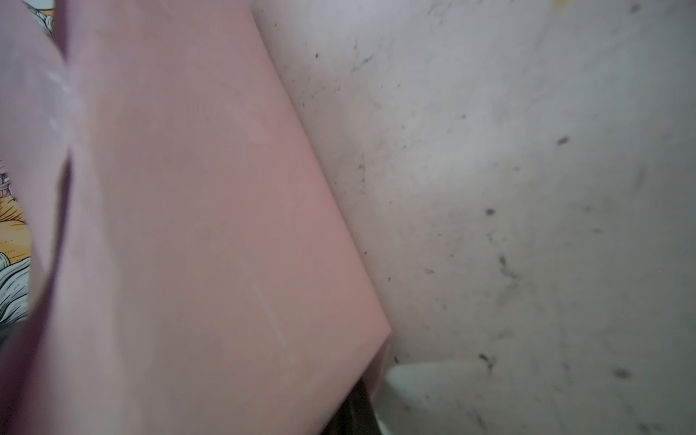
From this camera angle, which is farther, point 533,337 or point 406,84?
point 406,84

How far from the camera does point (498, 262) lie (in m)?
0.070

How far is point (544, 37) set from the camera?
6.7 centimetres

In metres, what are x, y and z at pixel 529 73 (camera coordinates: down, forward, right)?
(-0.041, 0.068, 0.053)

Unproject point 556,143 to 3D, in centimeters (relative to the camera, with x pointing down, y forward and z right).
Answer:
(-2.2, 6.4, 5.7)

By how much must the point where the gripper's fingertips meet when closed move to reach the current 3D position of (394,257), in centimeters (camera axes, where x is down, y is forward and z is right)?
(-4.1, -0.6, 2.0)

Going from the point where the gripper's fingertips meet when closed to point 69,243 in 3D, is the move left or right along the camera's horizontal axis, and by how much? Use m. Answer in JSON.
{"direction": "left", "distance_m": 0.052}

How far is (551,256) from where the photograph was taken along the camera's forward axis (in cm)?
6.4

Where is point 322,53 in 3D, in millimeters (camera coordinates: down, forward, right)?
(-78, 115, -9)

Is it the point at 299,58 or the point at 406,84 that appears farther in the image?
the point at 299,58

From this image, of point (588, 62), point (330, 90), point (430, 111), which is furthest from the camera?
point (330, 90)

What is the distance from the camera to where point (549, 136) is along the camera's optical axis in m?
0.065

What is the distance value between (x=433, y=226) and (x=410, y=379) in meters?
0.049

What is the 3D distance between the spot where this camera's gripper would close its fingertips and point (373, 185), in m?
0.068

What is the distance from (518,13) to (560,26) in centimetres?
1.2

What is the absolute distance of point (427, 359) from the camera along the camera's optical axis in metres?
0.080

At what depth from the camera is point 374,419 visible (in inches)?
2.45

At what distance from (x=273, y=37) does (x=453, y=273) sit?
14.9 cm

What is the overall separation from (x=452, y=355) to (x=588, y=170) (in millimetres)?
59

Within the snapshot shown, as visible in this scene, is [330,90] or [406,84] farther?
[330,90]

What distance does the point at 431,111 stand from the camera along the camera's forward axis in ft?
0.273

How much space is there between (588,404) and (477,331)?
0.026 m

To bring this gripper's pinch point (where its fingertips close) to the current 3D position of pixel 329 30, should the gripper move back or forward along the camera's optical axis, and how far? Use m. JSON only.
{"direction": "forward", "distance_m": 0.019}

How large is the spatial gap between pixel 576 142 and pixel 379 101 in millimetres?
62

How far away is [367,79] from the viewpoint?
9.9 centimetres

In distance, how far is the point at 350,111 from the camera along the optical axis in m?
0.103

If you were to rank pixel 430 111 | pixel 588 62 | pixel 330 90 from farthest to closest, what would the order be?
1. pixel 330 90
2. pixel 430 111
3. pixel 588 62
